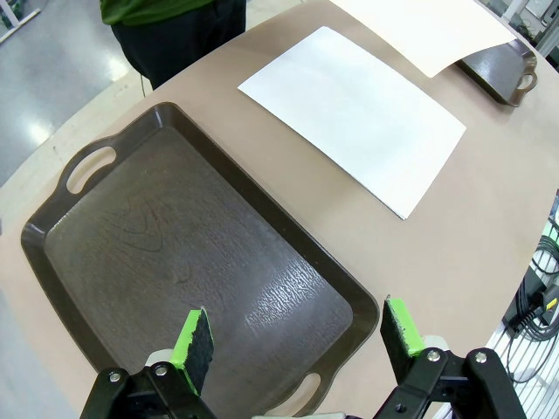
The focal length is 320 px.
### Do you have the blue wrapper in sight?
No

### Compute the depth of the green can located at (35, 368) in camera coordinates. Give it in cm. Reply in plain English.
I can't see the green can here.

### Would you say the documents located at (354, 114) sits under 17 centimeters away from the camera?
No

